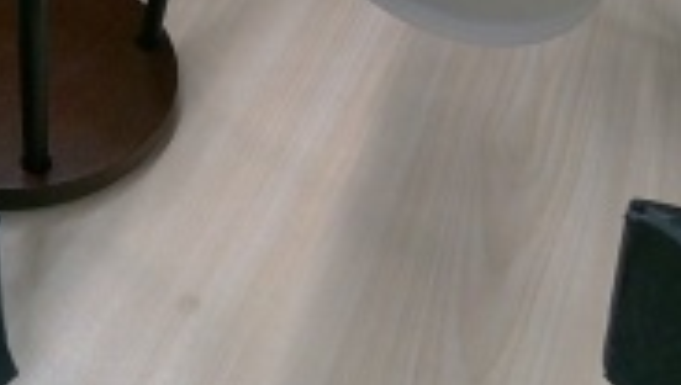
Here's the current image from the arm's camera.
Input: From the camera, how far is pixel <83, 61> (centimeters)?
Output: Maybe 24.7 cm.
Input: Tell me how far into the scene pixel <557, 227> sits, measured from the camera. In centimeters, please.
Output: Pixel <557, 227> sits about 27.9 cm away.
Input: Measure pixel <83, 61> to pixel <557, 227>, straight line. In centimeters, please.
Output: It's about 16.5 cm.
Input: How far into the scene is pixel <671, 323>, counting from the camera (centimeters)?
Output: Its depth is about 9.0 cm.
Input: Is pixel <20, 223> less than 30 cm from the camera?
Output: Yes
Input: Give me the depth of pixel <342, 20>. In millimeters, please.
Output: Roughly 318 mm from the viewpoint.
